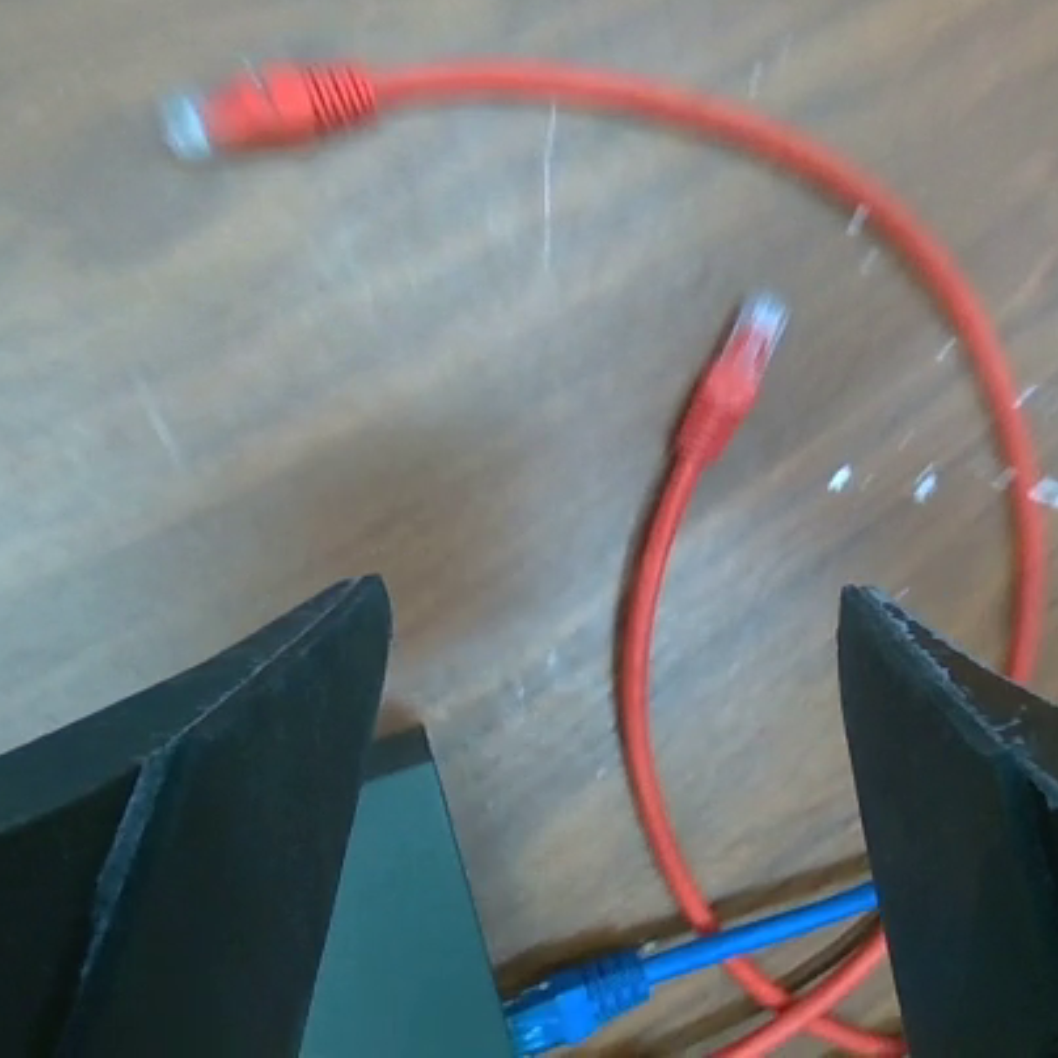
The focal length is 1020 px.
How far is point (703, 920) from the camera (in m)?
0.253
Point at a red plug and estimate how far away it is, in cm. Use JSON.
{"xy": [286, 103], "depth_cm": 21.5}
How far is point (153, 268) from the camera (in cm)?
21.7
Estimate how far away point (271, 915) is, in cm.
10.4
